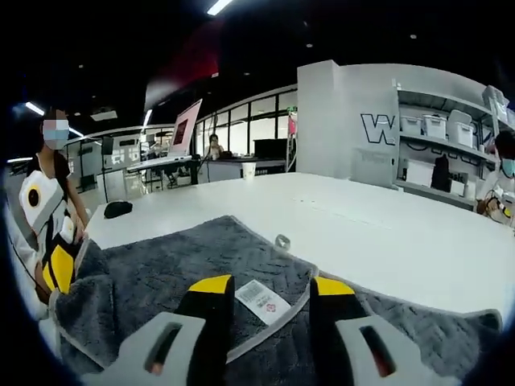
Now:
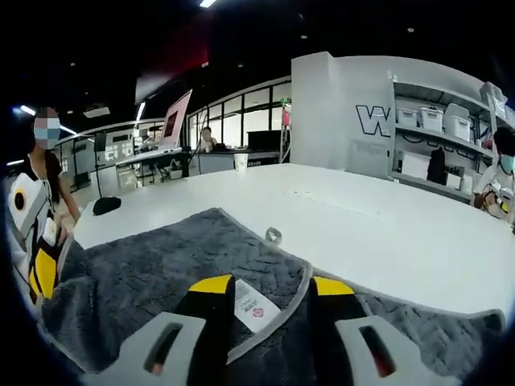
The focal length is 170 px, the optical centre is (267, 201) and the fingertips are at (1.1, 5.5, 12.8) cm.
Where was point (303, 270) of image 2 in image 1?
[310, 272]
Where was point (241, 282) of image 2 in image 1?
[255, 282]
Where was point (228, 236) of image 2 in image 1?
[240, 242]
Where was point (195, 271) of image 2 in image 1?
[212, 273]
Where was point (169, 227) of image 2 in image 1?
[183, 232]
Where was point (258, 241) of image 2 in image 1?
[269, 246]
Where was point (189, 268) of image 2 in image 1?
[206, 270]
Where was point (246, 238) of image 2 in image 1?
[257, 244]
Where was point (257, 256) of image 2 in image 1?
[268, 259]
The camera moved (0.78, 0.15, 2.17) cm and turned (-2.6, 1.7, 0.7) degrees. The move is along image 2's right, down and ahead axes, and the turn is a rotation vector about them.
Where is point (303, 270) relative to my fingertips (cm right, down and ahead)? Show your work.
Match in image 1: (310, 272)
Lens distortion: small
Corrected for the turn = (310, 272) rotated by (2.6, -1.7, -0.7) degrees = (305, 262)
Disparity in y = 262 - 270 = -8 px, too small to triangulate
Estimated depth ≈ 16.0 cm
Right of the camera ≈ 3.7 cm
Down from the camera ≈ 7.0 cm
From the fingertips = (right, down, depth) - fingertips = (3.7, 7.0, 16.0) - (1.1, 5.5, 12.8) = (2.6, 1.5, 3.2) cm
Would closing now pinch that exact spot? no
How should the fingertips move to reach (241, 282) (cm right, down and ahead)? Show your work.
Match in image 1: (255, 282)
Lens distortion: too large to triangulate
Estimated depth ≈ 14.6 cm
Right of the camera ≈ -2.4 cm
Down from the camera ≈ 7.6 cm
From the fingertips = (right, down, depth) - fingertips = (-2.4, 7.6, 14.6) - (1.1, 5.5, 12.8) = (-3.5, 2.1, 1.8) cm
Would closing now pinch that exact spot? no
